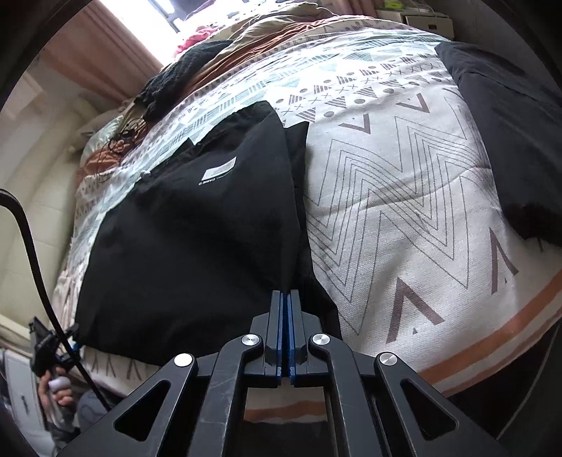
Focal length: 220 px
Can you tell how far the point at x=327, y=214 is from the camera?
17.1cm
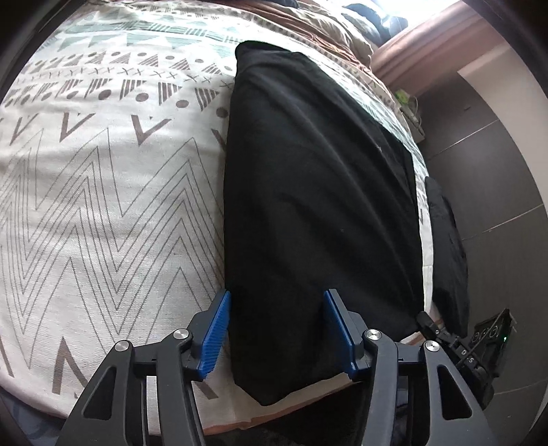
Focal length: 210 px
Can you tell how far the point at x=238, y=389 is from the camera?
11.6cm
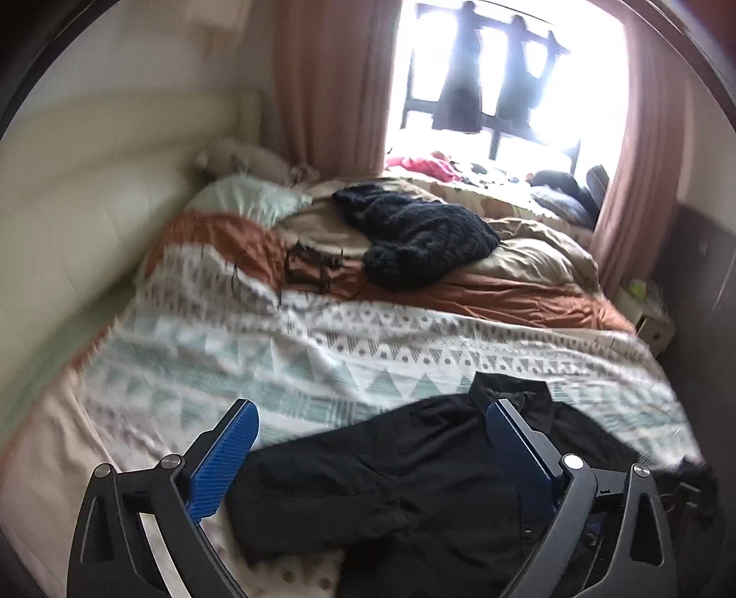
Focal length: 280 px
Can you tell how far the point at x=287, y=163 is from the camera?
118.5cm
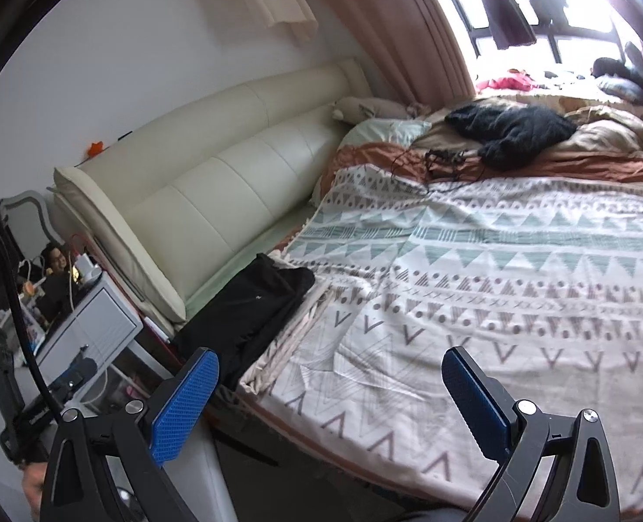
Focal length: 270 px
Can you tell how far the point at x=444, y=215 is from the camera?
67.7cm
